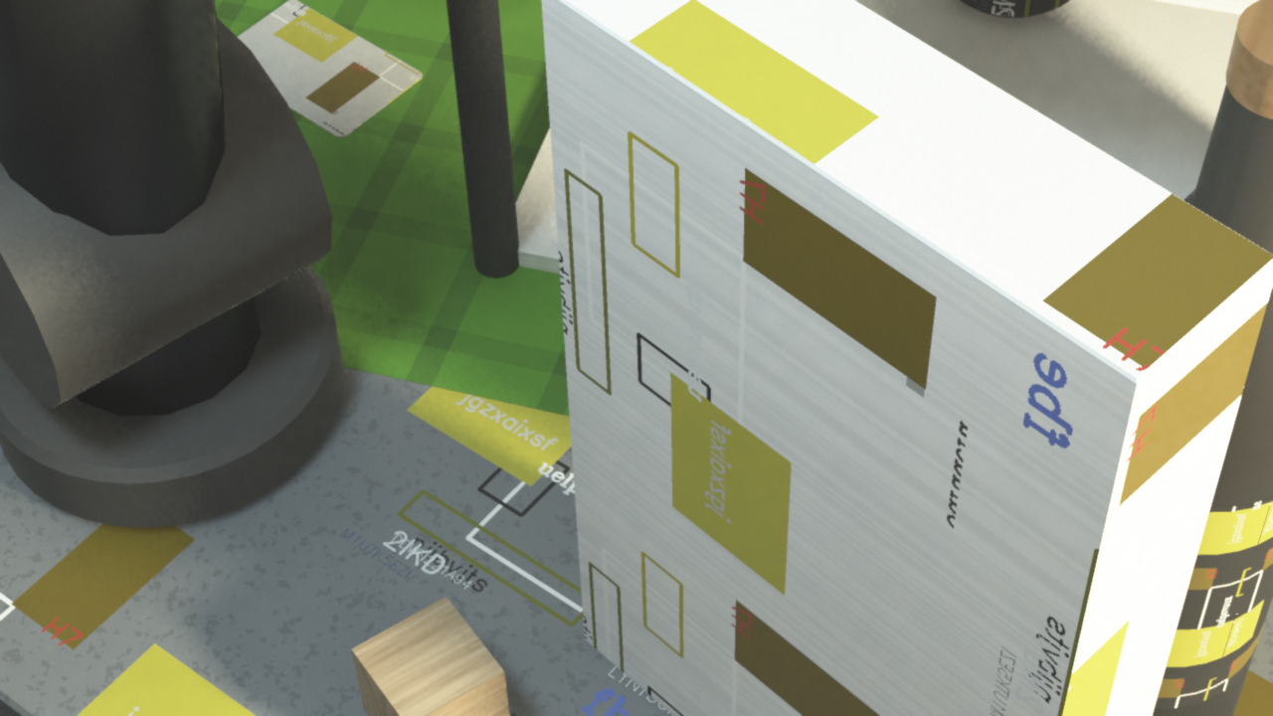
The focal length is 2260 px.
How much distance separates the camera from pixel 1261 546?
69.3 cm

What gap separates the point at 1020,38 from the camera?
40.26 inches

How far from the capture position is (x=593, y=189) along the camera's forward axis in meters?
0.63

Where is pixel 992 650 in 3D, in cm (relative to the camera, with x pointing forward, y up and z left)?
(61.2, -7.9, -9.6)

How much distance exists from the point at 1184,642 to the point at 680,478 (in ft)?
0.57

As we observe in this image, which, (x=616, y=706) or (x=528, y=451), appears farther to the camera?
(x=528, y=451)

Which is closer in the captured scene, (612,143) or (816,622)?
(612,143)

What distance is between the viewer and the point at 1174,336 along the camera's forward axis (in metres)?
0.51

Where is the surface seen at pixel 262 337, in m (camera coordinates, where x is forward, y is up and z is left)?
(0.877, 0.008, 0.145)

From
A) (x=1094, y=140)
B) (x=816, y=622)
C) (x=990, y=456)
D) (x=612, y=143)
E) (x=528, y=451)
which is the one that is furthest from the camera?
(x=1094, y=140)

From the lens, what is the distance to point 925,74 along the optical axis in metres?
0.57

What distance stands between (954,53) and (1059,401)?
514 millimetres

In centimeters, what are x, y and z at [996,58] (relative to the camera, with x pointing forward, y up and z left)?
(101.4, 13.4, -16.1)

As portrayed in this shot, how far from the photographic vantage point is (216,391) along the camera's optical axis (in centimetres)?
85.7

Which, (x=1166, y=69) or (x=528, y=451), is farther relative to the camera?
(x=1166, y=69)

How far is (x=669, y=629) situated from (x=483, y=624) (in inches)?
3.75

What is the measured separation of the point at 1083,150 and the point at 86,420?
1.454 feet

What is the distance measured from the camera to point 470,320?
928mm

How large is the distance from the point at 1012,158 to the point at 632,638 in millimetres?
298

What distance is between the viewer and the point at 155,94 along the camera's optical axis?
72.1 centimetres

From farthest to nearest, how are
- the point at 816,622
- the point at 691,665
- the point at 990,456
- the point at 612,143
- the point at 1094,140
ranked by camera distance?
the point at 1094,140 → the point at 691,665 → the point at 816,622 → the point at 612,143 → the point at 990,456

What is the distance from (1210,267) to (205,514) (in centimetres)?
45.3

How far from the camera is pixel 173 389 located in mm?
844
